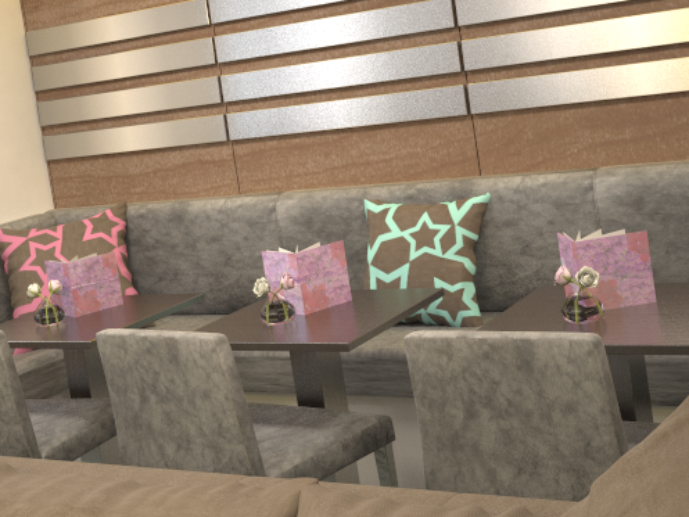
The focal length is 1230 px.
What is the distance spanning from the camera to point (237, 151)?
13.8 ft

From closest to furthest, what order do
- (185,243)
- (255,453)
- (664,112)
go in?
(255,453) < (664,112) < (185,243)

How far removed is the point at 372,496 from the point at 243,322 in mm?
1244

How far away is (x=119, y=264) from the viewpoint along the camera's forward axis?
13.6 ft

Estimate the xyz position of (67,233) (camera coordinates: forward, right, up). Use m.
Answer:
(4.16, -0.95, 0.08)

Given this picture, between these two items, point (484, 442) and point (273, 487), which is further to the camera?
point (484, 442)

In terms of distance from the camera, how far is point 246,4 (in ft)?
13.3

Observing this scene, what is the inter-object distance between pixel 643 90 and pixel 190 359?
1.62 metres

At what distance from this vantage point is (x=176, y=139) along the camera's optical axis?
14.1ft

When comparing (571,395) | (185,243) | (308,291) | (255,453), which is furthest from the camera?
(185,243)

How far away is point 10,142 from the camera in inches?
177

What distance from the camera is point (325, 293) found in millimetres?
3133

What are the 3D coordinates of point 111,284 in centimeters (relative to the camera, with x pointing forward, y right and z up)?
(355, -68, -8)

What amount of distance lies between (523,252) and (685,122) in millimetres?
578

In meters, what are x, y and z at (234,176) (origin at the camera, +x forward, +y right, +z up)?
(4.25, -0.38, 0.28)

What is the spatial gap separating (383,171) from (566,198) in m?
0.69

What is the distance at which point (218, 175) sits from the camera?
4.28 m

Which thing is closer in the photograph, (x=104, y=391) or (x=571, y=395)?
(x=571, y=395)

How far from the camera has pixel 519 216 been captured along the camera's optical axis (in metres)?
3.57

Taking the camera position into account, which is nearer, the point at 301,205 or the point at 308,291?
the point at 308,291

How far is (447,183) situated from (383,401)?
666mm

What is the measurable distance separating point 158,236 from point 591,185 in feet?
5.08

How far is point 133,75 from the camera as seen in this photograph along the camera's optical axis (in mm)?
4342
